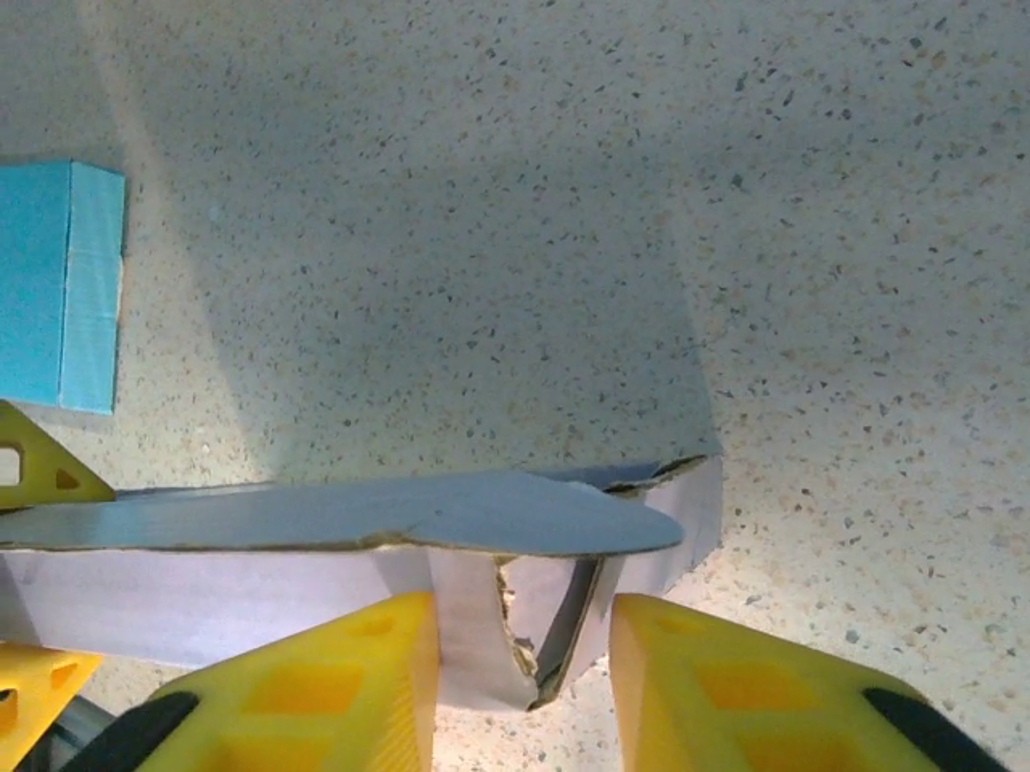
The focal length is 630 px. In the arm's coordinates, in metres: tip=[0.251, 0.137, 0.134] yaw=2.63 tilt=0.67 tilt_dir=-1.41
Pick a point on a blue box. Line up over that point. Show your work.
Blue box: pixel (61, 208)
Where the gripper would land: (526, 626)
Offset right in the picture ≈ -0.314 m
Offset up in the picture ≈ 0.143 m
Picture right, in the arm's axes = (cos(yaw), sin(yaw)) = (cos(2.63), sin(2.63)) = (-0.872, 0.490)
Picture up, in the arm's axes = (-sin(yaw), cos(yaw)) = (-0.490, -0.872)
Move = offset right * picture right + offset up * picture up = -0.314 * (-0.872, 0.490) + 0.143 * (-0.490, -0.872) = (0.204, -0.279) m
Goal = tip + move = (0.251, 0.137) + (0.204, -0.279) = (0.455, -0.142) m
Distance to move = sqrt(0.204^2 + (-0.279)^2) = 0.346 m
Lined up already (within 0.02 m)? 0.346 >= 0.02, so no
